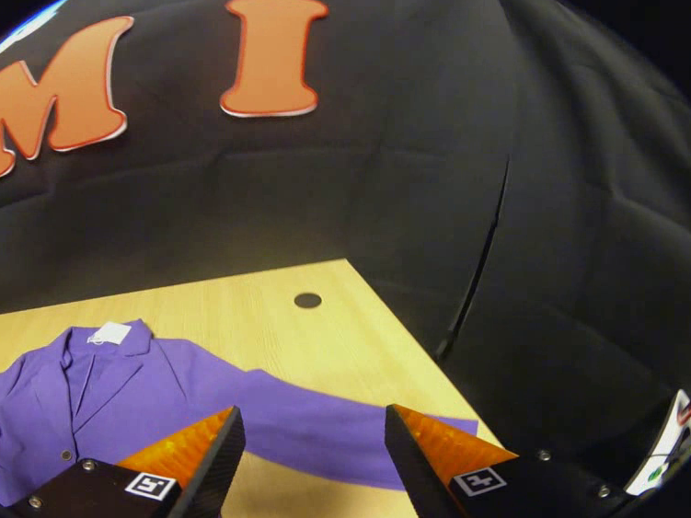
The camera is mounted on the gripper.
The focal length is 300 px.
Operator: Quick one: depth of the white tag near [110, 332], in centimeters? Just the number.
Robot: 38.6
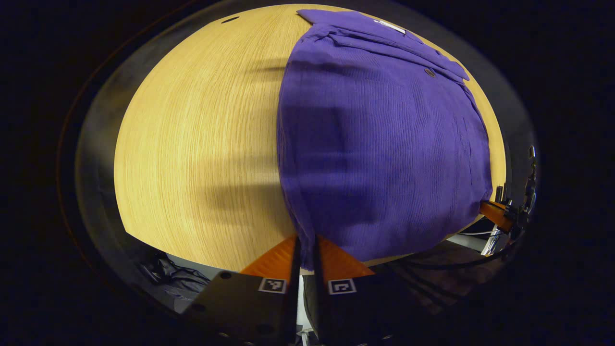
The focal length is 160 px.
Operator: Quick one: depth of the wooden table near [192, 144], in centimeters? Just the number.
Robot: 13.3
